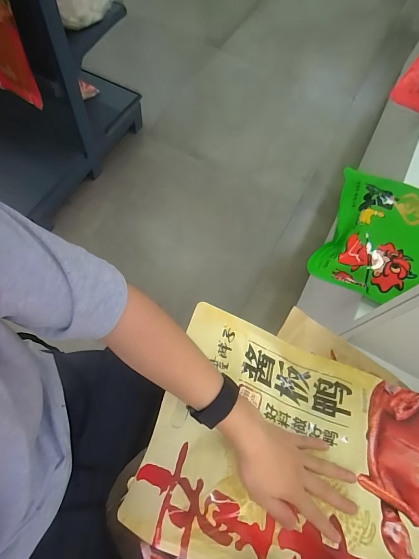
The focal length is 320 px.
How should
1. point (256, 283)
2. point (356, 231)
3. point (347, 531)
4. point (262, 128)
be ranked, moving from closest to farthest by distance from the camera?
point (347, 531) → point (356, 231) → point (256, 283) → point (262, 128)

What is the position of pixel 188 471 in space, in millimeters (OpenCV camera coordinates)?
(-30, 258, 431)

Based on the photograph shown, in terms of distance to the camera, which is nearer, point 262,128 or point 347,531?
point 347,531

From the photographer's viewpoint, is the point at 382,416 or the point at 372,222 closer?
the point at 382,416

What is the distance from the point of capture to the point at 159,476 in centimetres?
43.6

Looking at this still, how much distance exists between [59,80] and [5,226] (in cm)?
90.0

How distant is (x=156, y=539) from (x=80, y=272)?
349 mm

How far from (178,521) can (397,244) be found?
59.0 cm

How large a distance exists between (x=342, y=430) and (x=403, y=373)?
0.189 meters

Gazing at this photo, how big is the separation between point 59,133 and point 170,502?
1242 millimetres

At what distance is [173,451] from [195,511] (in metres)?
0.074

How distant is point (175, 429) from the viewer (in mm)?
452

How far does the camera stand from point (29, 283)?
259mm

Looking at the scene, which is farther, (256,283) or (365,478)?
(256,283)

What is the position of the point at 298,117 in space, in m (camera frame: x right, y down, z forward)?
(0.437, -0.813, 1.660)

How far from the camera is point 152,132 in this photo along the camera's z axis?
147.3 centimetres

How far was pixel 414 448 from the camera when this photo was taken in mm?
471

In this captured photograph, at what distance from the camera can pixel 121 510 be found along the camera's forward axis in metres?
0.418

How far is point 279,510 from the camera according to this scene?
387 mm

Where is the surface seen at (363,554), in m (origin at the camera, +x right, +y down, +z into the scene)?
(0.183, 0.331, 0.408)

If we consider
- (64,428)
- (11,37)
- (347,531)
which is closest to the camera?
(347,531)

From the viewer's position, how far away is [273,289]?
130.7 cm

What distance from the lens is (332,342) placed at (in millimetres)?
566
